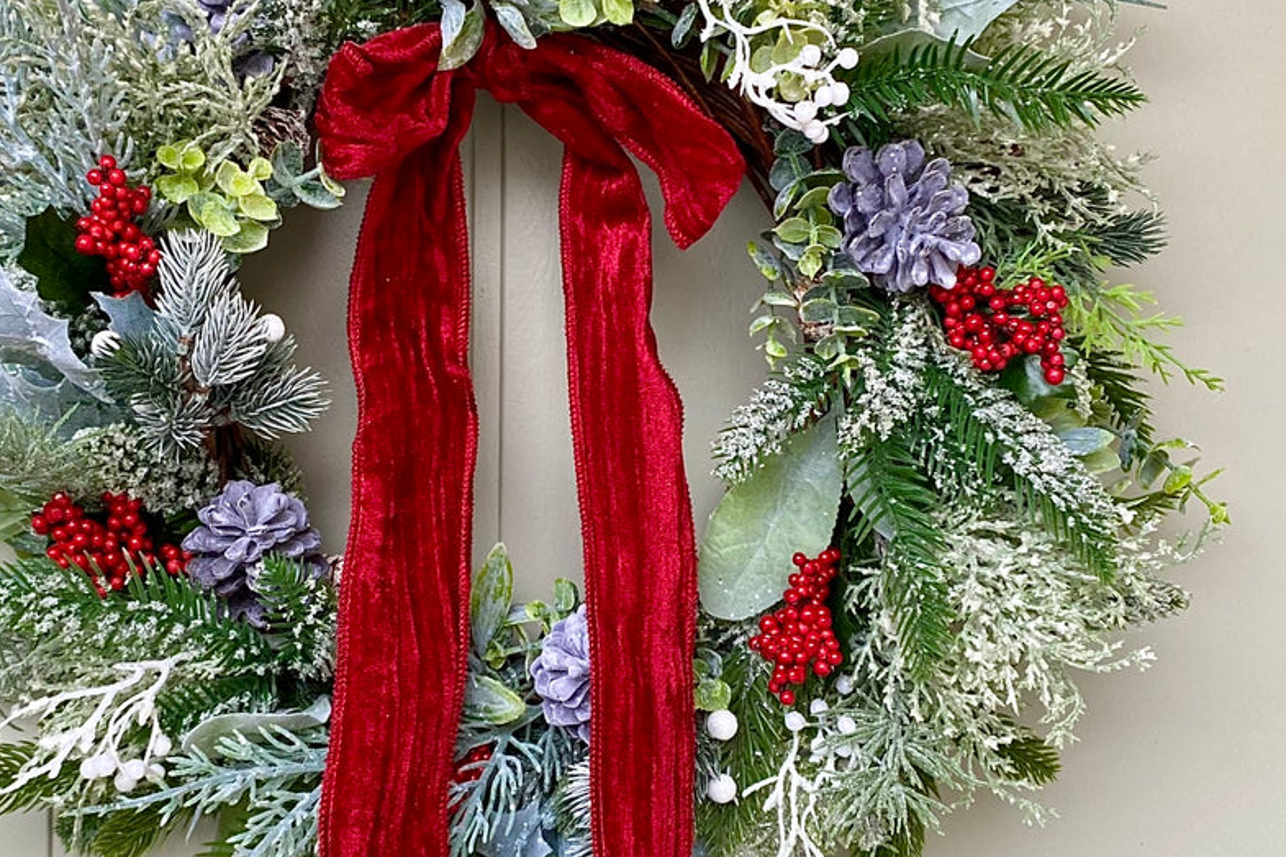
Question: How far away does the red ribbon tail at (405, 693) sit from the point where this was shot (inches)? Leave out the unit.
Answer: 24.3

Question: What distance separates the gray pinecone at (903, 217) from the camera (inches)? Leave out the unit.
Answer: 24.1

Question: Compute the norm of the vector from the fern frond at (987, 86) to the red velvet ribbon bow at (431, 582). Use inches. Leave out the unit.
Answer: 10.3

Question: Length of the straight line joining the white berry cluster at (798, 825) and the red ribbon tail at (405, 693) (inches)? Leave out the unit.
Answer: 5.8

